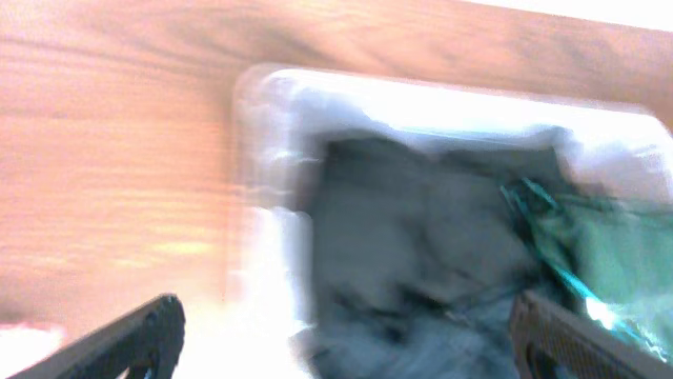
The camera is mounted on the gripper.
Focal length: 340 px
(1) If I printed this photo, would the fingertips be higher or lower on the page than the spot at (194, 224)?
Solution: In the photo, the fingertips appear lower than the spot at (194, 224).
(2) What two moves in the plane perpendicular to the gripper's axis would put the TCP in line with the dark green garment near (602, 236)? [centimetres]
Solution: The alignment correction needed for the dark green garment near (602, 236) in the gripper frame is 21.5 cm to the right and 8.3 cm down.
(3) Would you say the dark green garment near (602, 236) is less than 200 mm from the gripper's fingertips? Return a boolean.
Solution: False
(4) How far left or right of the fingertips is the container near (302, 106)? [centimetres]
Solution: 2.8 cm to the left to line up with the container near (302, 106).
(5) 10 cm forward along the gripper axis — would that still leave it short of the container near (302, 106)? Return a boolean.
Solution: True
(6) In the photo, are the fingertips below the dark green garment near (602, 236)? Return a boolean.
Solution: True.
